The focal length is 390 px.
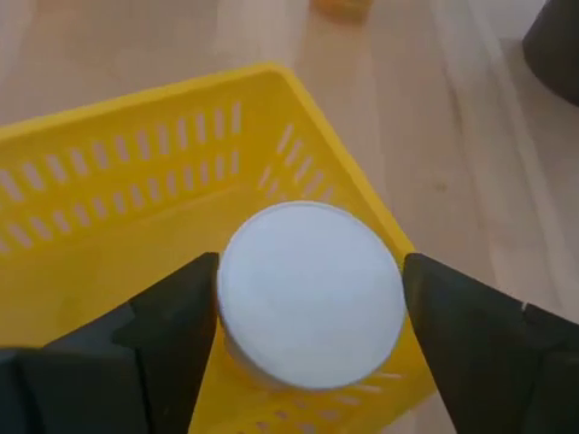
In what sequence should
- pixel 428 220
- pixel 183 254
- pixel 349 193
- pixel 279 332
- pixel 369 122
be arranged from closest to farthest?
pixel 279 332, pixel 349 193, pixel 183 254, pixel 428 220, pixel 369 122

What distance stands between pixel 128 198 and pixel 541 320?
13.2 cm

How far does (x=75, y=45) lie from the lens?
0.20 m

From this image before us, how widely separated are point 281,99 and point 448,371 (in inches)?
4.02

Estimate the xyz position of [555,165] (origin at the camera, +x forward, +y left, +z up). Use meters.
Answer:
(0.228, -0.152, 0.029)

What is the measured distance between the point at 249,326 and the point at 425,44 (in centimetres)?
23.8

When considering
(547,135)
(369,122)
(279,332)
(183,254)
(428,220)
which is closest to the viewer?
(279,332)

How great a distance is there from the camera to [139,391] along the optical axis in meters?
0.06

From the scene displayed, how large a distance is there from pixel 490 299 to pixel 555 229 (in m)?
0.16

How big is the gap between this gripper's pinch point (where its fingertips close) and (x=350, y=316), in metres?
0.02

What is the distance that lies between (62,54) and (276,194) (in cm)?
13.5

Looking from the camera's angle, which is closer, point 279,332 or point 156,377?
point 156,377

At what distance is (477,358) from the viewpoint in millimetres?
76

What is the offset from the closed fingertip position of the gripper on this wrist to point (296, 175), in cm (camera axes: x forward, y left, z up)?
(4.3, 0.4, 3.4)

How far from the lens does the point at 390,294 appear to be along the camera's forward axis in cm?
9.5

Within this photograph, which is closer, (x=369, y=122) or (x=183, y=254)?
(x=183, y=254)

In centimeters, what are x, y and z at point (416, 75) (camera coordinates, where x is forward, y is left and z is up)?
(24.0, -7.7, 8.6)

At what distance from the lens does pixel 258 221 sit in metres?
0.10

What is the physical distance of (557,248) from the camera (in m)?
0.20

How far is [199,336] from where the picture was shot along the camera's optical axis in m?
0.09

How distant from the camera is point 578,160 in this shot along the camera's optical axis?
0.767 feet

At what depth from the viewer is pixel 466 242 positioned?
0.19m

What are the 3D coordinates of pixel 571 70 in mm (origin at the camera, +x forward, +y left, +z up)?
(241, -170, 89)

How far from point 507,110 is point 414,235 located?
117mm

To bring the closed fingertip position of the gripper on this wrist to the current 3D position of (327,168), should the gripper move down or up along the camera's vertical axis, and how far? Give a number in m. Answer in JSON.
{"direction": "up", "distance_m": 0.035}

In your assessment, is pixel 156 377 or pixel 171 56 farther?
pixel 171 56

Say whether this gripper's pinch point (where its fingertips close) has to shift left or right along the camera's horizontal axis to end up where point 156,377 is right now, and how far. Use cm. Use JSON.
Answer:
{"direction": "left", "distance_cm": 2.9}
